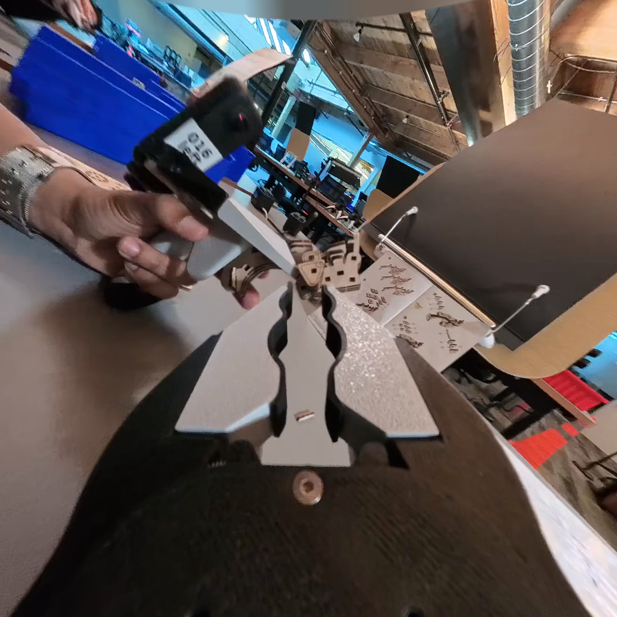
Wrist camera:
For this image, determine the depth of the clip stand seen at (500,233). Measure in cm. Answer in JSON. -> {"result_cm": 36.5}
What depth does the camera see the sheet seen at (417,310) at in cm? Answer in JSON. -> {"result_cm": 34.7}
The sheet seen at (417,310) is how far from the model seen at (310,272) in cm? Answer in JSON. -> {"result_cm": 23.9}
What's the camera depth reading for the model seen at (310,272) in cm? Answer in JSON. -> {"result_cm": 15.9}
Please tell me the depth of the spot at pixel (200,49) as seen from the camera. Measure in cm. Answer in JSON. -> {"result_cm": 499.9}
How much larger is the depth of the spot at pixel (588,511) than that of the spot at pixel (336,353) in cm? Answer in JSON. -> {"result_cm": 229.7}
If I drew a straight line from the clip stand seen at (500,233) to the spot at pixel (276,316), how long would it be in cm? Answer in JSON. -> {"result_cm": 40.0}
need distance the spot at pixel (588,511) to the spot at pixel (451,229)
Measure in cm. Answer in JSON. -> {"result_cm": 370.9}
